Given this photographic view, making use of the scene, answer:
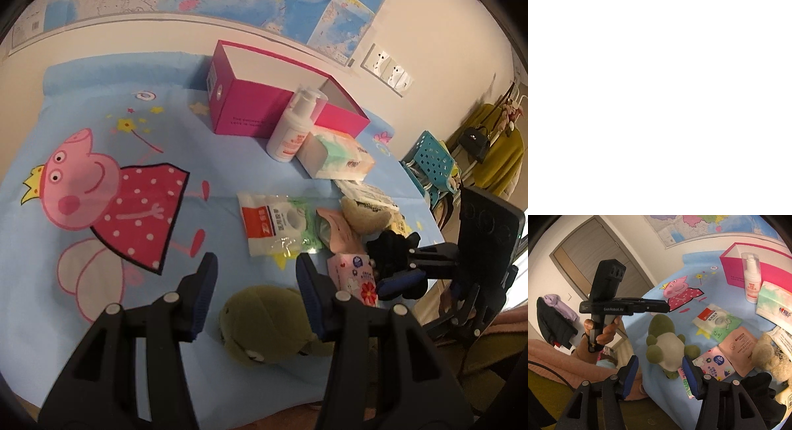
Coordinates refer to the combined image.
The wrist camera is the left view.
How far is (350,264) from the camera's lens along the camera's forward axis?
195 mm

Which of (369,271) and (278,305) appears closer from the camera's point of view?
(278,305)

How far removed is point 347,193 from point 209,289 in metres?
0.249

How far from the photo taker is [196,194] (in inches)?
8.18

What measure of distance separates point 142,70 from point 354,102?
0.437 meters

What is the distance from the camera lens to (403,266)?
0.643 feet

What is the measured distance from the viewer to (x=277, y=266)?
0.195 metres

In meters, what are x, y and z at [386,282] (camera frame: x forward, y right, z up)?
(0.142, 0.115, -0.065)

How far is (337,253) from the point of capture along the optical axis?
205 mm

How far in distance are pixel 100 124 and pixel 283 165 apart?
0.918 ft

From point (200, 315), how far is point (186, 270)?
0.092m

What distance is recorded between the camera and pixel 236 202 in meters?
0.221

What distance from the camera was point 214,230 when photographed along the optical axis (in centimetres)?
19.2

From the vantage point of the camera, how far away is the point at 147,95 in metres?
0.282

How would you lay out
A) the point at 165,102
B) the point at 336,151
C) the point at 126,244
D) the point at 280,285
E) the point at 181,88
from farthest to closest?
1. the point at 181,88
2. the point at 165,102
3. the point at 336,151
4. the point at 280,285
5. the point at 126,244

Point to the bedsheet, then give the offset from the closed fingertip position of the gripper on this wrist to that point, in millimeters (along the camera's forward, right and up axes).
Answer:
(205,139), offset (133, -70, 129)

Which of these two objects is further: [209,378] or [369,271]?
[369,271]

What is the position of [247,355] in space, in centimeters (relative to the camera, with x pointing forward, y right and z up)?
(10.4, -0.5, -9.3)

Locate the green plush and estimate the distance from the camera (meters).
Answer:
[268, 326], 0.108 meters
